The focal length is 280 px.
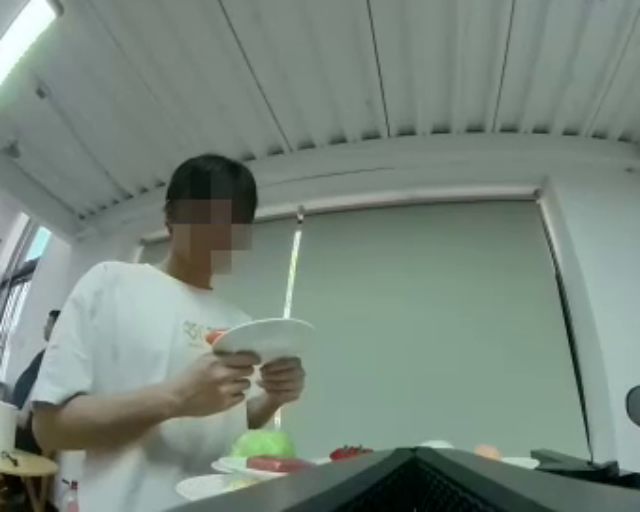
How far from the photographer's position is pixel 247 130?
2046 mm

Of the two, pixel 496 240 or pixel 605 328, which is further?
pixel 496 240

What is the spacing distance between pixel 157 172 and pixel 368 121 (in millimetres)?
1793

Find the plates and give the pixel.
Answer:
(256, 469)

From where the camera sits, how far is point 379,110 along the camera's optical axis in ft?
5.751

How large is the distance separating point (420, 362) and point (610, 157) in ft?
6.270

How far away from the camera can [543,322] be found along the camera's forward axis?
1.208 metres

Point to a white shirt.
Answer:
(121, 381)

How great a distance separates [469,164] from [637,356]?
1.494 metres

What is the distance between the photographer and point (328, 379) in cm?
152.7

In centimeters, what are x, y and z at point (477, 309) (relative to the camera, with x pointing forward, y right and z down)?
(139.5, 85.6, 28.2)

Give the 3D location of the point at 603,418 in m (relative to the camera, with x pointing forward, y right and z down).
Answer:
(0.757, 1.281, 0.738)

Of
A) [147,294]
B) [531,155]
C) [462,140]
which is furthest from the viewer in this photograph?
[462,140]

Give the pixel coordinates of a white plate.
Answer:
(264, 334)

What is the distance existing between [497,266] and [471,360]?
60.6cm

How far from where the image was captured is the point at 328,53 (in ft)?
4.931

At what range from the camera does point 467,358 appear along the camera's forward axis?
128.6 centimetres

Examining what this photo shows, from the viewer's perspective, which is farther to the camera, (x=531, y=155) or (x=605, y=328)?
(x=531, y=155)

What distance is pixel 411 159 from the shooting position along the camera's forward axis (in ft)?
5.798

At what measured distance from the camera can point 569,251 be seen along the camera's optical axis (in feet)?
4.013
